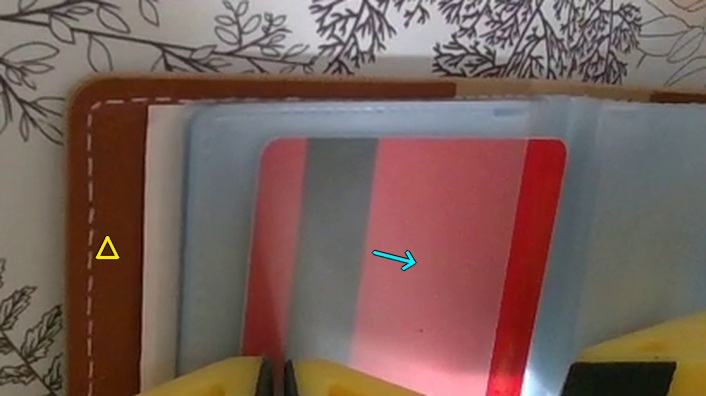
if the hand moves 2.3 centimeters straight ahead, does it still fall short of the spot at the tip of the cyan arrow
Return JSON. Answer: {"result": false}
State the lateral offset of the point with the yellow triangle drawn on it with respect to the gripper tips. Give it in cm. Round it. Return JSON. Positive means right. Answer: {"right_cm": -2}
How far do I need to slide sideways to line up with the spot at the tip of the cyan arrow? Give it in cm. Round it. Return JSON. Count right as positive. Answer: {"right_cm": 2}
